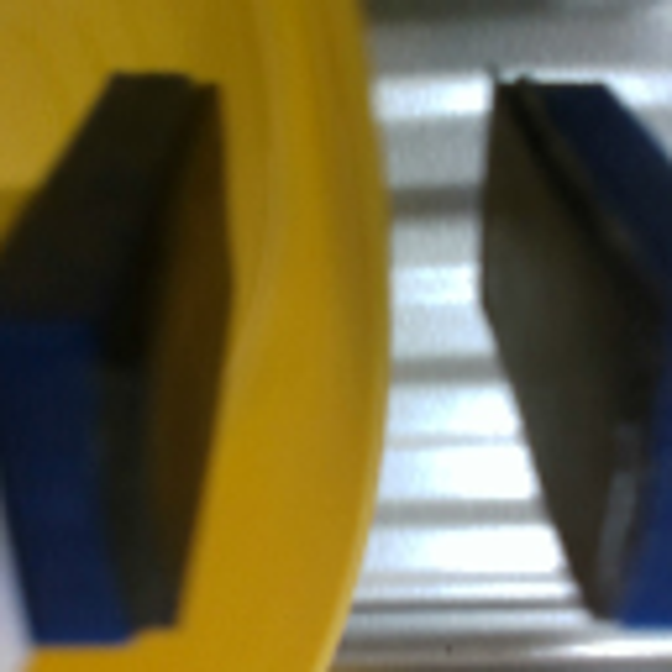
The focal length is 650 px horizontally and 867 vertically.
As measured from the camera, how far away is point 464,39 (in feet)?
0.589
